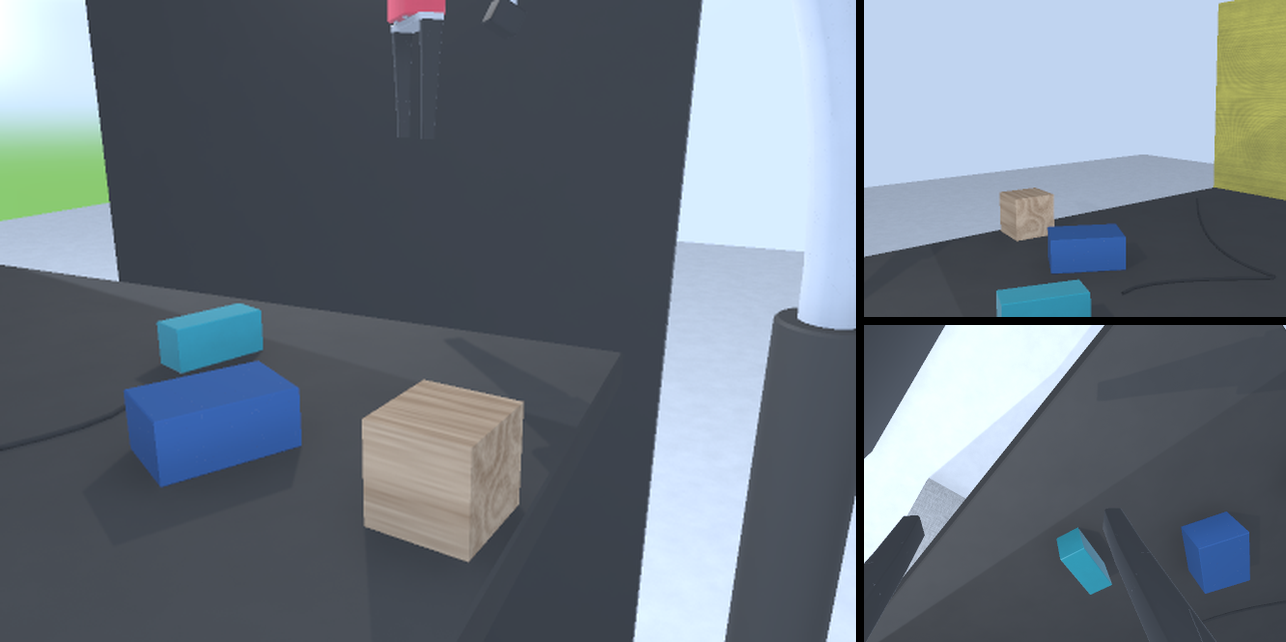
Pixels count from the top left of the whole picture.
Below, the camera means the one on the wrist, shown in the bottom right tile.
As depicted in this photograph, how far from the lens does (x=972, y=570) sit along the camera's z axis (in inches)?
13.88

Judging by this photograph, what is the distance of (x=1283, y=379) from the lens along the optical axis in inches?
11.61

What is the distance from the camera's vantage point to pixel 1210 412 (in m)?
0.298

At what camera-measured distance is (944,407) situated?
876 mm

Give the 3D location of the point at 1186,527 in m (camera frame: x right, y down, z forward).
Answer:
(0.136, 0.054, 0.372)

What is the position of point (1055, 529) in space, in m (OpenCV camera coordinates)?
(-0.027, 0.056, 0.341)

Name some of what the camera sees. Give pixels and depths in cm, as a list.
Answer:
- block (1083,561): 32.7 cm
- box (1217,552): 35.2 cm

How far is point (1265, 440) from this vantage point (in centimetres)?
33.0

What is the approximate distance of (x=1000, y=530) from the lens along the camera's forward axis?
1.071ft

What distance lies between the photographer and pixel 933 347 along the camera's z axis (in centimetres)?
77.7

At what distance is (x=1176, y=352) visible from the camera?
259mm
